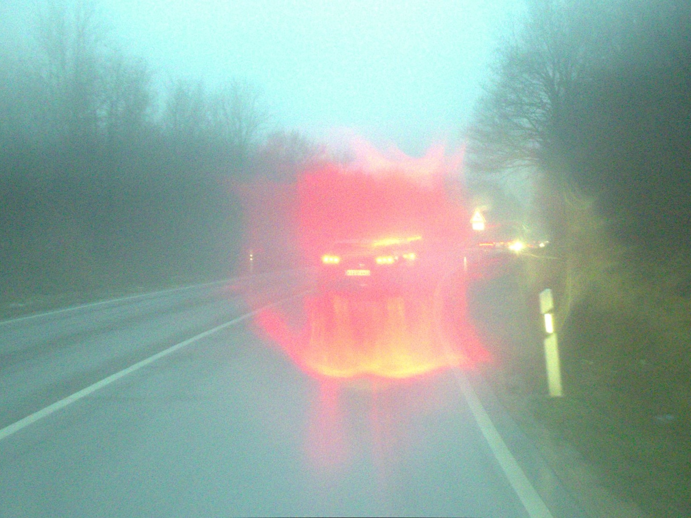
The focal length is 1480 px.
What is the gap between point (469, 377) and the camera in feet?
54.8

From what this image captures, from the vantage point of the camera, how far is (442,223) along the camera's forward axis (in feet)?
257

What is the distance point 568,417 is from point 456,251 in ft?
210

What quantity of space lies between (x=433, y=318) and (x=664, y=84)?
685 centimetres

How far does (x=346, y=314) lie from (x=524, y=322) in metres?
15.4

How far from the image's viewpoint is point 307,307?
29.8 metres

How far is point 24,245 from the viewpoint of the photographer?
175ft

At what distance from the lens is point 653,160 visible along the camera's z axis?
34.7 metres

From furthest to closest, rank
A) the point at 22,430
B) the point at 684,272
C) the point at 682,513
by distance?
the point at 684,272
the point at 22,430
the point at 682,513

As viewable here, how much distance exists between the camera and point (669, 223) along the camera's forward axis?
108 ft

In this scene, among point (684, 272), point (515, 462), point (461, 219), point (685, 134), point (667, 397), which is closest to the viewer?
point (515, 462)

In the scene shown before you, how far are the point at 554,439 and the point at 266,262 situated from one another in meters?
53.3

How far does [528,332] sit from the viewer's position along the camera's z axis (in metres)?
14.6

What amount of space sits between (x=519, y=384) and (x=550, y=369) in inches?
81.1

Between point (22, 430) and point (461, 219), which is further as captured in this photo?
point (461, 219)

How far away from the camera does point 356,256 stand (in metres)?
29.8

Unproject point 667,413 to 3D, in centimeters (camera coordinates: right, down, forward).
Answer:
(295, 141, 1359)

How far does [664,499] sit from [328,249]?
69.0 ft

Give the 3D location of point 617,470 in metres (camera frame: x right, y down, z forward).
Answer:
(1.91, 1.47, 10.37)

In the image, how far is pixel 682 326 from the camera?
69.2 ft

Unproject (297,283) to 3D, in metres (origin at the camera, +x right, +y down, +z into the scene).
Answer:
(-0.96, 0.49, 29.85)

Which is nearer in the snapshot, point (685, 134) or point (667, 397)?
point (667, 397)
